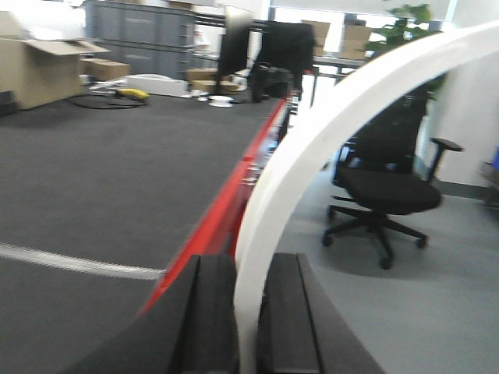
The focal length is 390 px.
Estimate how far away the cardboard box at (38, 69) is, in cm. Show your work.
Physical span ≈ 28.4 cm
Edge pixels: (23, 108), (49, 41)
Apparent span = √((49 − 23)² + (108 − 41)²) = 72 px
Depth = focal length × physical span ÷ apparent span = 390 × 28.4 ÷ 72 = 153.8 cm
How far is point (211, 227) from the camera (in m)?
0.709
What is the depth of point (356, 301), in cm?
184.9
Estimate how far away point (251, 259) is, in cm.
9.2
